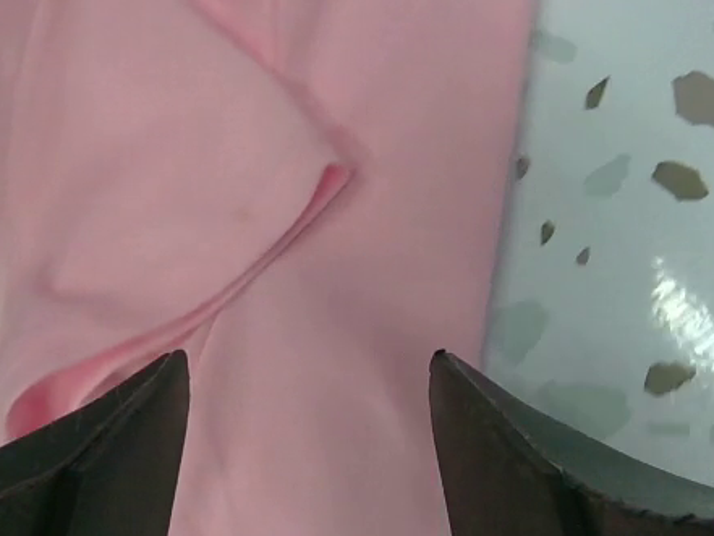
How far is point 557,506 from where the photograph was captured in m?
0.073

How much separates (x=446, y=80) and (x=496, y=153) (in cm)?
2.6

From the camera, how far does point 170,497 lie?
0.126 meters

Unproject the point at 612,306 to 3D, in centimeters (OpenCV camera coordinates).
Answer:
(6.9, 1.1, 17.8)

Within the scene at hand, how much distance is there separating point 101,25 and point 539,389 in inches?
7.64

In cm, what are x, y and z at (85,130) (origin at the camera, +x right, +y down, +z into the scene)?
(-10.1, -5.1, 23.1)

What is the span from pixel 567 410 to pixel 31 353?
0.603 feet

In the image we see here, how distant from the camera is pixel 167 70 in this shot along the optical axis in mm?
219

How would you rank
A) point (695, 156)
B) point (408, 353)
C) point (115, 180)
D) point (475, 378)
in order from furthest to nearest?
point (115, 180) → point (408, 353) → point (695, 156) → point (475, 378)

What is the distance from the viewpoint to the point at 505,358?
7.36 inches

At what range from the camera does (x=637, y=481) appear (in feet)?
0.251

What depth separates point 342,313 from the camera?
202mm

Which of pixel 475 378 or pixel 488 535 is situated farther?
pixel 475 378

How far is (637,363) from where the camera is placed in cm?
17.6

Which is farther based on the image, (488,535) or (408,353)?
(408,353)

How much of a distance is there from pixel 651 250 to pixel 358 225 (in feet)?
0.269

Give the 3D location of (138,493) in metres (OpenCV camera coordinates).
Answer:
(-0.036, 0.038, 0.102)

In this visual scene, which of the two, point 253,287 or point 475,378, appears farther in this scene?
point 253,287

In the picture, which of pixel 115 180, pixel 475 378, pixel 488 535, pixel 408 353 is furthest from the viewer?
pixel 115 180

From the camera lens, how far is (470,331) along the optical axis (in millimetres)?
190

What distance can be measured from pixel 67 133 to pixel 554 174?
174 mm

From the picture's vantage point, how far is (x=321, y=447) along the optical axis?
207mm

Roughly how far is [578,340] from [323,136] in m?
0.097
